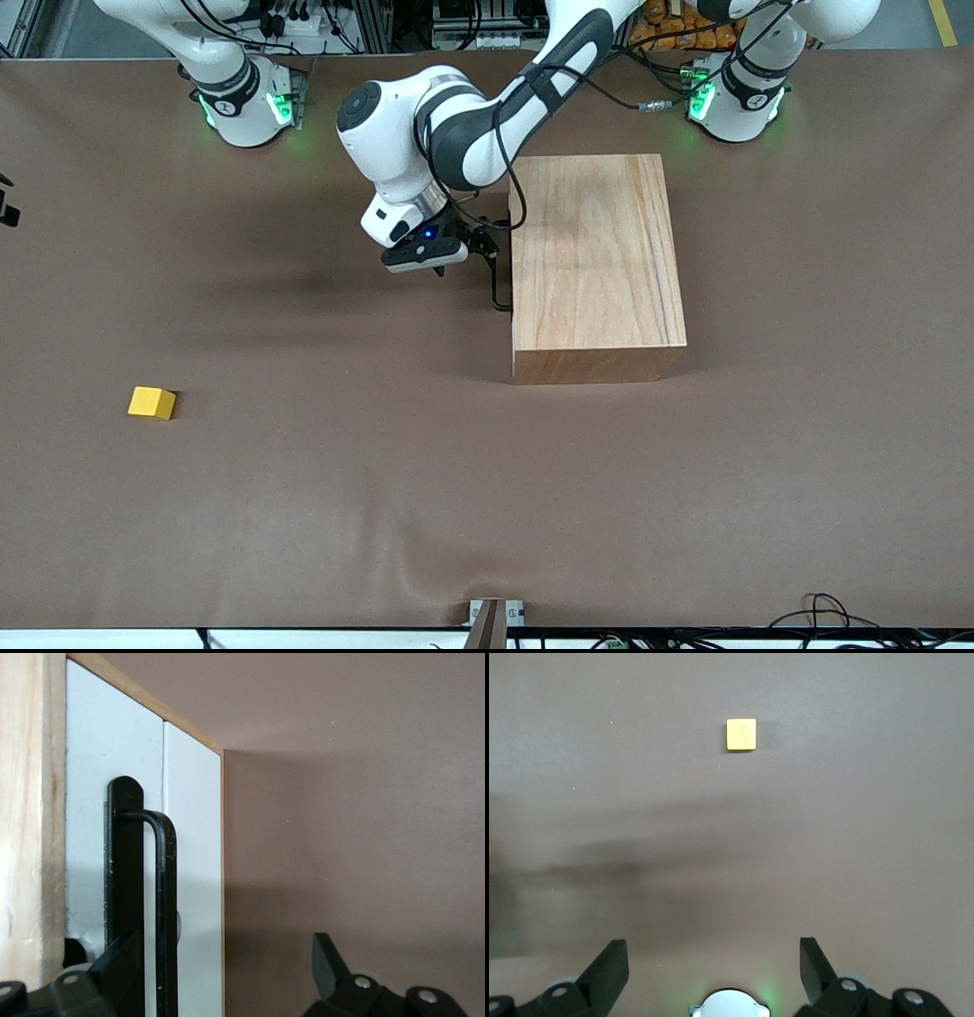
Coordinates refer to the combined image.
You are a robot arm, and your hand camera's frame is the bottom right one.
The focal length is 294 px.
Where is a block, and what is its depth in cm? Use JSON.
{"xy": [742, 735], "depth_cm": 50.8}
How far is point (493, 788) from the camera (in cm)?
59.6
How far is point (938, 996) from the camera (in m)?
0.684
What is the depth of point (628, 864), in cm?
62.9
